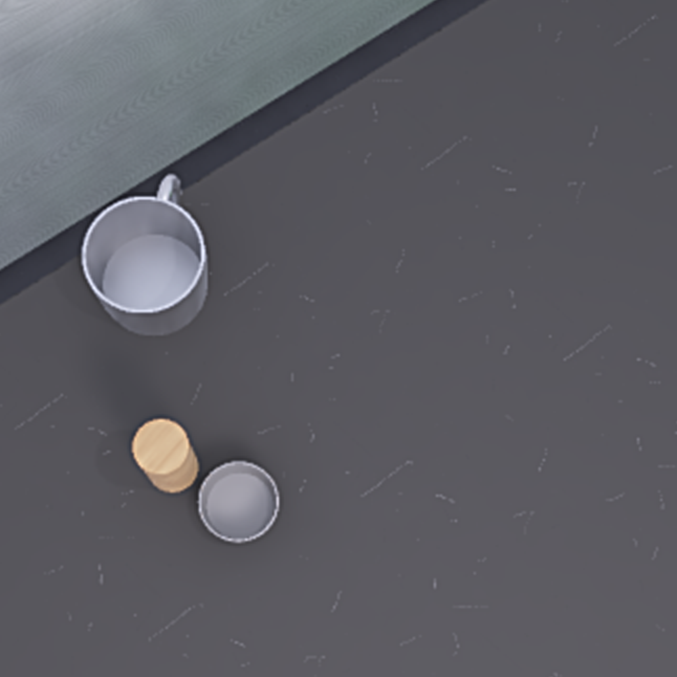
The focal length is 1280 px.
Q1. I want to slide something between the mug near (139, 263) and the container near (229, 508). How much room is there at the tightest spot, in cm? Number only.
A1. 10.9

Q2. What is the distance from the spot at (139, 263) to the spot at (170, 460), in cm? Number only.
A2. 18.4

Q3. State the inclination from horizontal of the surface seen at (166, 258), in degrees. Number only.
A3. 0

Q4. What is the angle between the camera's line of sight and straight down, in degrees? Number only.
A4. 15

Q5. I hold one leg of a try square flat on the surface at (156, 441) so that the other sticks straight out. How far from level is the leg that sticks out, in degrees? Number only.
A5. 90

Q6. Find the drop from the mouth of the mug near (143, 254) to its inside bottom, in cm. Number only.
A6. 6.6

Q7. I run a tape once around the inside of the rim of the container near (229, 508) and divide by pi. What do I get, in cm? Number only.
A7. 5.4

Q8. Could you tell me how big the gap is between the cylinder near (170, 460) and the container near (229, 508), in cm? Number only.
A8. 1.1

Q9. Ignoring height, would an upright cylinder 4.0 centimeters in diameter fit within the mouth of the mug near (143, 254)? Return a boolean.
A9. True

